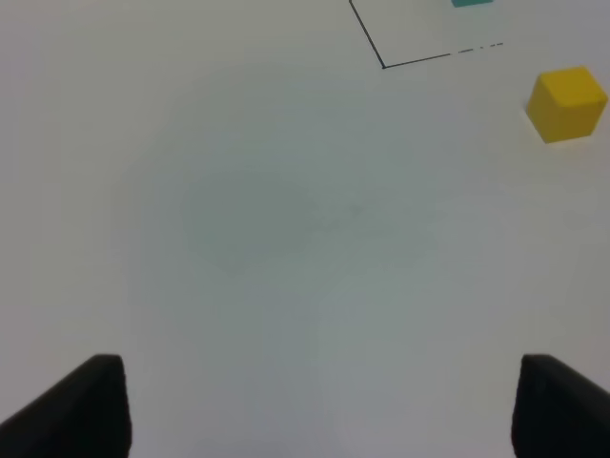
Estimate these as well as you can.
So how far away from us is the spot at pixel x=226, y=209 in this picture, in inches? Use a full sentence.
The estimated depth of the spot at pixel x=226, y=209 from the camera is 16.5 inches.
10 inches: is the spot at pixel x=519, y=233 farther than that from the camera?
yep
ok so the spot at pixel x=291, y=208 and the spot at pixel x=93, y=354, which one is further away from the camera in this shot
Use a full sentence.
Looking at the spot at pixel x=291, y=208 and the spot at pixel x=93, y=354, the one further back is the spot at pixel x=291, y=208.
I want to know how far the spot at pixel x=160, y=327 is from the camera. Give it in inches. Use a full sentence.
The z-distance from the camera to the spot at pixel x=160, y=327 is 14.1 inches.
Let me know the depth of the spot at pixel x=184, y=352. Give it in inches. Use a full sentence.
The depth of the spot at pixel x=184, y=352 is 13.6 inches.
What distance is there between the spot at pixel x=243, y=341 and the spot at pixel x=160, y=327, in inches? Use a full sentence.
From the spot at pixel x=243, y=341 to the spot at pixel x=160, y=327 it is 2.1 inches.
